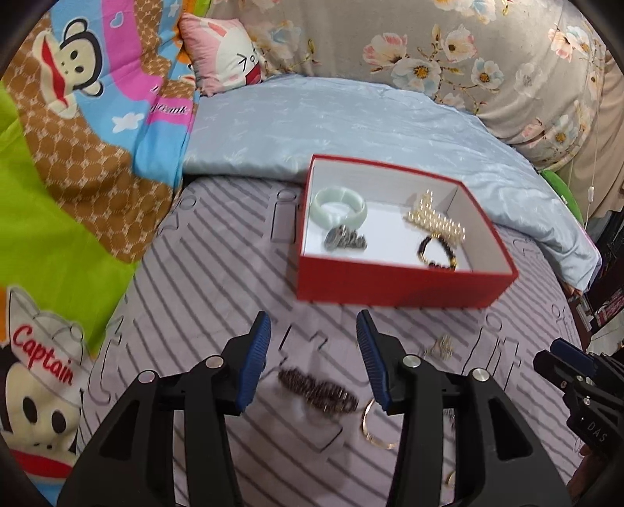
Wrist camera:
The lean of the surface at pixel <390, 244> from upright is 89°.
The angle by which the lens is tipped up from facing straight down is 42°.
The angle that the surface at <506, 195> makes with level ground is 3°.
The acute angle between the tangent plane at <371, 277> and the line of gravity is 1°.
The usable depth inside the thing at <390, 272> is 63 mm.
